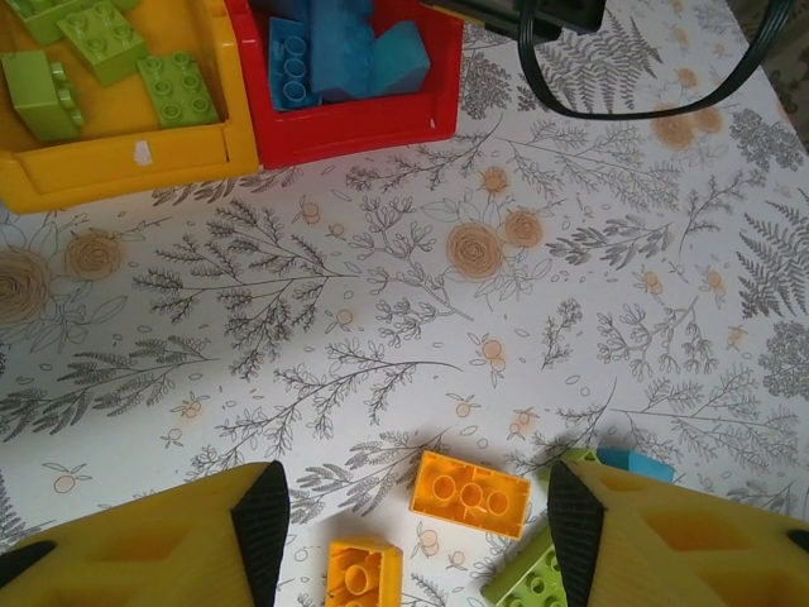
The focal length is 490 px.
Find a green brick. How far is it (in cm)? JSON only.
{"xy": [172, 79], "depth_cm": 28.5}
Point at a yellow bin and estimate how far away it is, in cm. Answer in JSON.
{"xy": [121, 154], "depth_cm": 23.9}
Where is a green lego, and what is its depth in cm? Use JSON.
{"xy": [41, 89], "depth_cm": 24.2}
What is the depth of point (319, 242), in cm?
29.7
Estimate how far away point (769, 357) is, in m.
0.37
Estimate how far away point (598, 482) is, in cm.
7.8
